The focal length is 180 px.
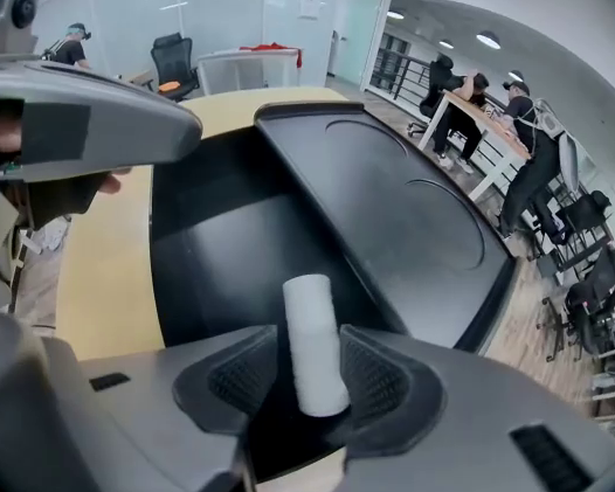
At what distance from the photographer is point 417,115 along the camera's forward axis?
2351 mm

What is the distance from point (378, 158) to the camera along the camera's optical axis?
0.133 meters

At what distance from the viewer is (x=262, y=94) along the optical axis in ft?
1.152

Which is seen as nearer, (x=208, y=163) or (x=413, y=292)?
(x=413, y=292)

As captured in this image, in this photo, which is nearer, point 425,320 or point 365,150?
point 425,320

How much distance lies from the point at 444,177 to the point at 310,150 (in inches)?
4.94

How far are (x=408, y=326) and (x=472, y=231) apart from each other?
100 millimetres

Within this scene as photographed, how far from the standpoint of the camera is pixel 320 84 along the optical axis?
248.7cm

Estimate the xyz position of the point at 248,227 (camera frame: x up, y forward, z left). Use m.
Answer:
(0.016, 0.152, 0.052)

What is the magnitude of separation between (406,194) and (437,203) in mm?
29

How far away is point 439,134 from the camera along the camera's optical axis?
4.939 ft

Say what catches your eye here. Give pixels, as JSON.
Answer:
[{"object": "white cylinder", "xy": [313, 341]}]

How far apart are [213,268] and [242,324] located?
5.0cm

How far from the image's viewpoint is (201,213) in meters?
0.152

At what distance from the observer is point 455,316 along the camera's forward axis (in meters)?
0.076

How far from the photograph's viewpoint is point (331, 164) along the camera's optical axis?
121 mm

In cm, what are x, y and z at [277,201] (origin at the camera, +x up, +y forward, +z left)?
(4.3, 16.7, 2.9)

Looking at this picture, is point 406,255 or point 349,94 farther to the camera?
point 349,94
